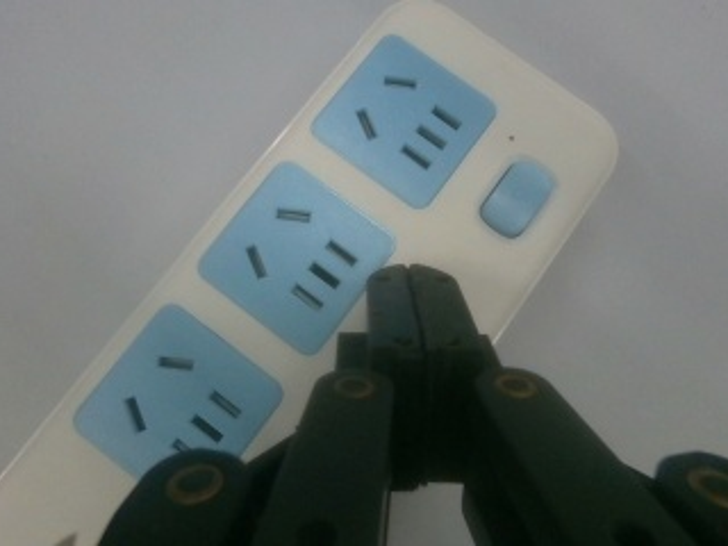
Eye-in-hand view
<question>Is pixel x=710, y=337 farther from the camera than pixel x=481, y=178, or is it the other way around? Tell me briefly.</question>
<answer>Pixel x=710, y=337 is the farther one.</answer>
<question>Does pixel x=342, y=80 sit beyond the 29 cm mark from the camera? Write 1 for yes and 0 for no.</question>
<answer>0</answer>
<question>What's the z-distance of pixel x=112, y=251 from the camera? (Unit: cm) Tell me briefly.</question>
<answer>About 14.1 cm from the camera.</answer>
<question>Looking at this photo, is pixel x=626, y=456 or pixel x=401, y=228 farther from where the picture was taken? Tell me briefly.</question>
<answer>That's pixel x=626, y=456.</answer>
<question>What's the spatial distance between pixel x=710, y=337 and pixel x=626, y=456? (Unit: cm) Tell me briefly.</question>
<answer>Roughly 4.4 cm in a straight line.</answer>
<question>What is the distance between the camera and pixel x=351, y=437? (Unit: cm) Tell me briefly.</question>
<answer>Roughly 6.0 cm from the viewpoint.</answer>
